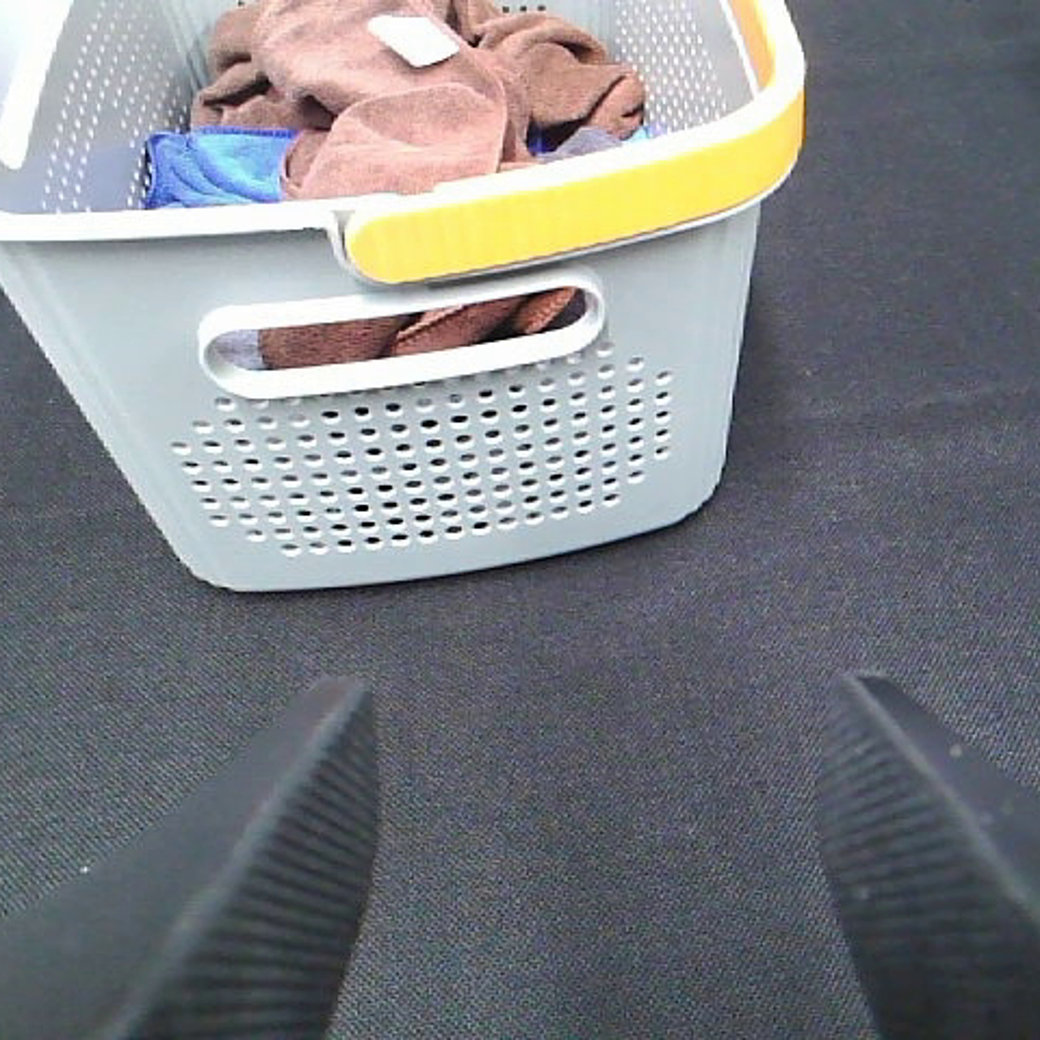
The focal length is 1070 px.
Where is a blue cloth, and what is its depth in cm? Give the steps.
Pixel: (211, 163)
Endpoints: (148, 167), (282, 167)
Apparent size = 282 - 148 = 134 px
True size ≈ 6.5 cm
Distance = focal length * true size / apparent size = 1070 * 6.5 / 134 = 51.9 cm
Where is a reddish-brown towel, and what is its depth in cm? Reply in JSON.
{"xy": [414, 92], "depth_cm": 47.6}
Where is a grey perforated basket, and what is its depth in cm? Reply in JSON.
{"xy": [449, 464], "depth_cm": 37.4}
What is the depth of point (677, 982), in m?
0.33
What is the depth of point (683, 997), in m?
0.33
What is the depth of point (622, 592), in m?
0.42
